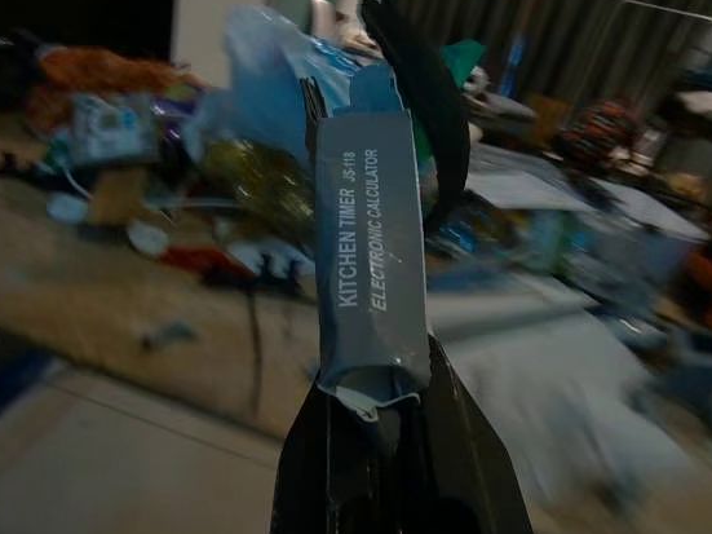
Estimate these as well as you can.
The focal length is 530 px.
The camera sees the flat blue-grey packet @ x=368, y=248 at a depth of 0.085 meters.
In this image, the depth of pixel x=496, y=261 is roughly 0.478 meters.
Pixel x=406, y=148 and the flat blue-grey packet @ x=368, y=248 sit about 0.025 meters from each other.
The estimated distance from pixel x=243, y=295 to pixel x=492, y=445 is 0.314 meters.
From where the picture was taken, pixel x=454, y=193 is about 0.128 meters away.
